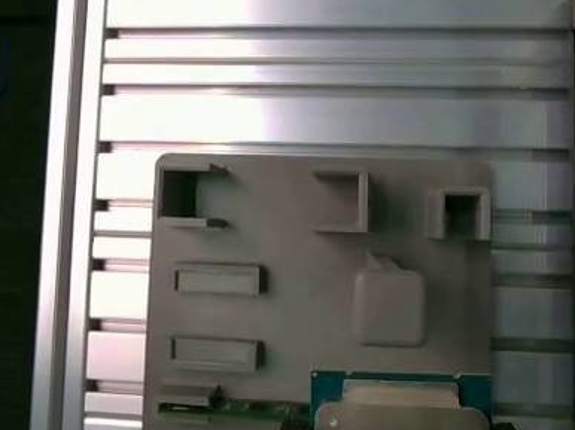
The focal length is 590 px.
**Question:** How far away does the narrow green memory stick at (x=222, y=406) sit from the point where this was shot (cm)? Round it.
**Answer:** 37 centimeters.

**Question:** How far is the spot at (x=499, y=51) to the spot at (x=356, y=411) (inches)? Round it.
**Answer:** 12 inches.

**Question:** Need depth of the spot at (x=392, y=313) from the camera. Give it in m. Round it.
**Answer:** 0.24 meters.

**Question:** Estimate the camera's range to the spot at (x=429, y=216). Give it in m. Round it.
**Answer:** 0.36 meters.

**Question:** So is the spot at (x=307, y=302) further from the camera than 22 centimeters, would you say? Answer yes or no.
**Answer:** Yes.

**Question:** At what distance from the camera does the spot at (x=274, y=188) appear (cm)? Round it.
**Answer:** 38 centimeters.

